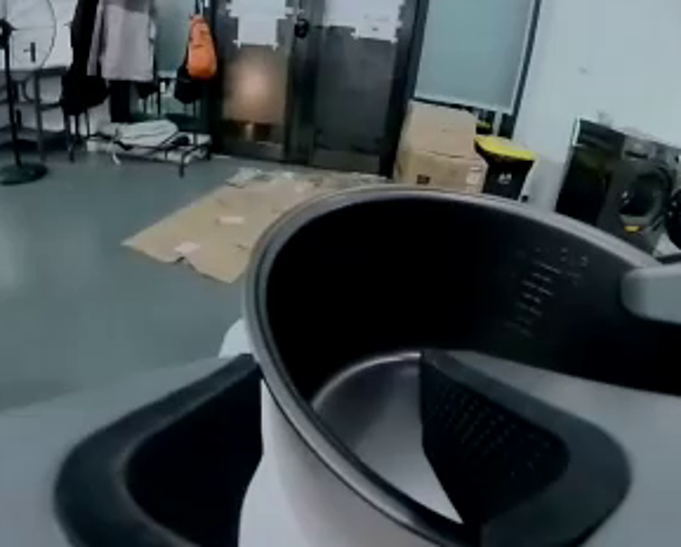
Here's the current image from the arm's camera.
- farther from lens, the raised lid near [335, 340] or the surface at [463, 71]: not in the image
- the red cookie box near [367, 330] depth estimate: not in frame
- the pot near [484, 291] depth: 0.20 meters
- the surface at [387, 41] z distance from camera: 2.26 meters
- the surface at [265, 31] distance from the surface at [24, 104]: 2.10 meters
